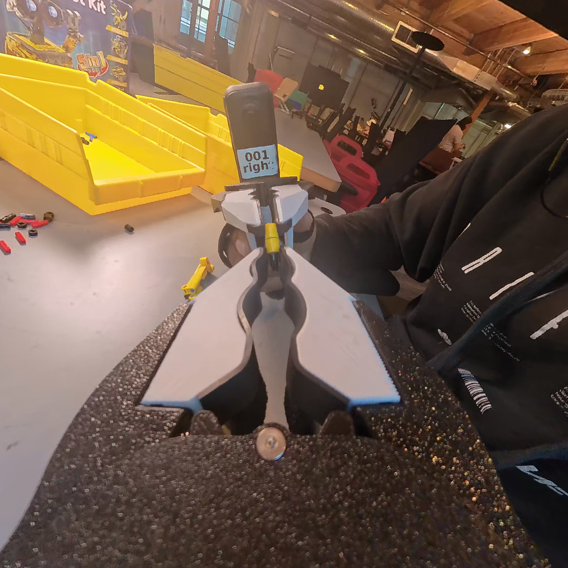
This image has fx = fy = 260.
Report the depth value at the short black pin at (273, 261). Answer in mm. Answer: 145 millimeters
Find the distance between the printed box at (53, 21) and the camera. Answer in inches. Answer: 16.7 inches
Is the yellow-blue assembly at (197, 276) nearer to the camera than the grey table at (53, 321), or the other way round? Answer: the grey table
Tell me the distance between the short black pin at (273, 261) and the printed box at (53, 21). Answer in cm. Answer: 64.6 centimeters
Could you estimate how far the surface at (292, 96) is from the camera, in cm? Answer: 366.0 centimeters
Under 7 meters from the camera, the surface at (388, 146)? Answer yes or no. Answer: yes
